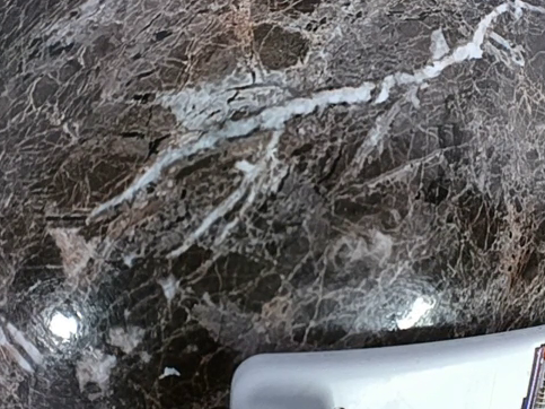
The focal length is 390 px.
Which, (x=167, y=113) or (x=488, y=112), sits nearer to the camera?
(x=167, y=113)

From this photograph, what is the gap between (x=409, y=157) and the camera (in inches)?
4.67

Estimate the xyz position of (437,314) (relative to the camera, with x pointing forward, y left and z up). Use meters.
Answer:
(0.118, -0.055, -0.036)

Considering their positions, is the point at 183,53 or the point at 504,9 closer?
the point at 183,53

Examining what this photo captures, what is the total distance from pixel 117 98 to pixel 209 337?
0.073 metres

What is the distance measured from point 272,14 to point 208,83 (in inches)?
1.23

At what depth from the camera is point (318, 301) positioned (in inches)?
4.37

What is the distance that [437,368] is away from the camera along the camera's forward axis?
9.9 cm

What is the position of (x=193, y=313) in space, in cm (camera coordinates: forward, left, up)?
(10.4, 2.2, -3.0)

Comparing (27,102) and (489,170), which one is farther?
(489,170)

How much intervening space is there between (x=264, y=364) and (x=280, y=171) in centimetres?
5.4

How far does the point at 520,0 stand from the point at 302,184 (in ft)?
0.454

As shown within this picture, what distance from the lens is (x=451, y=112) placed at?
0.403 feet

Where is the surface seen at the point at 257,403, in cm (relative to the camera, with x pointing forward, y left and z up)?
(9.0, 0.4, -5.1)

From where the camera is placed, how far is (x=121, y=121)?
0.337ft

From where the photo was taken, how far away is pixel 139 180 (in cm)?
10.3

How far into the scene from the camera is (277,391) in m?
0.091

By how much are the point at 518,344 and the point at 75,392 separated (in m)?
0.143

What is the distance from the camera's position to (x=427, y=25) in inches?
4.84

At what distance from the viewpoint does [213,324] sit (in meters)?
0.105

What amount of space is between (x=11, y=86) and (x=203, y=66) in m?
0.061
